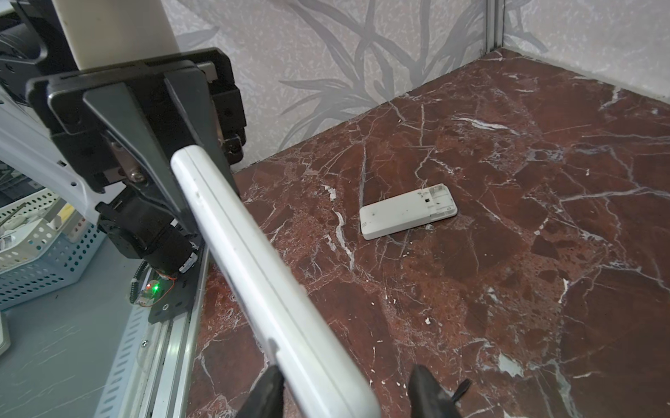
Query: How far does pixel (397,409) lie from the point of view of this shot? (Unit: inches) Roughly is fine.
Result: 10 inches
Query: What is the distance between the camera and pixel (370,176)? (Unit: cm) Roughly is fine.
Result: 50 centimetres
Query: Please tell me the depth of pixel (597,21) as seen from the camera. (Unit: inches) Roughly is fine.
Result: 18 inches
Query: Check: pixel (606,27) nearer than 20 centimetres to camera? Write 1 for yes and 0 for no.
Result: 0
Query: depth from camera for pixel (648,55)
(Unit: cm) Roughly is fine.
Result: 42 centimetres
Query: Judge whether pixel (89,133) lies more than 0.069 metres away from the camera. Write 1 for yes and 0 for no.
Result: 1
